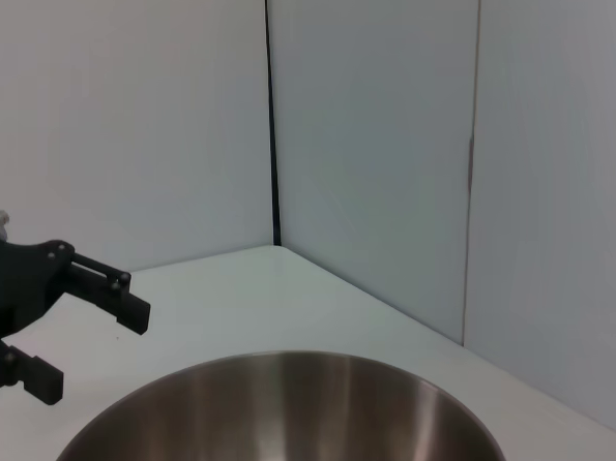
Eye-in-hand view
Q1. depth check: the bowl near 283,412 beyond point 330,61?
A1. no

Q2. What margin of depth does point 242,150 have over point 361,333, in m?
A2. 0.228 meters

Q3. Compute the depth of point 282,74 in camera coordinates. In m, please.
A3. 0.834 meters

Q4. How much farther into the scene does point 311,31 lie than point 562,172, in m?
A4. 0.273 meters

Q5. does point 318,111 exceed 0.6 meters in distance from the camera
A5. yes

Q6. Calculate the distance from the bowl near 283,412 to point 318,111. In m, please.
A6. 0.455 meters

